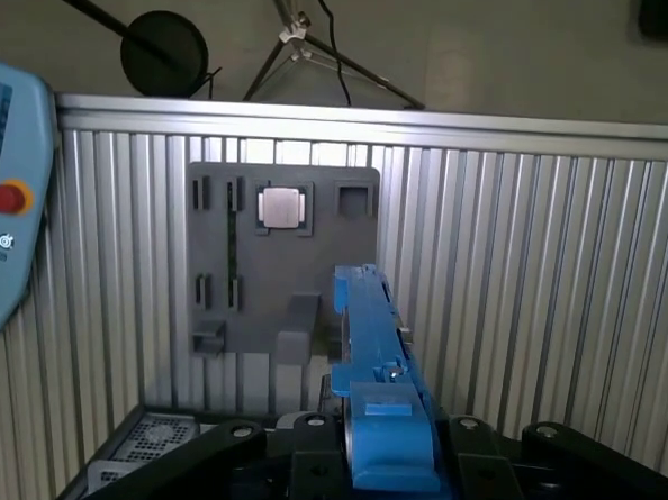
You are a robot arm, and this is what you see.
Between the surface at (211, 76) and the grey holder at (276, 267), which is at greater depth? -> surface at (211, 76)
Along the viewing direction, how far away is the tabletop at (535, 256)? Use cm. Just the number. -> 49.9
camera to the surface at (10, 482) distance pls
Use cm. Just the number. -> 54.8
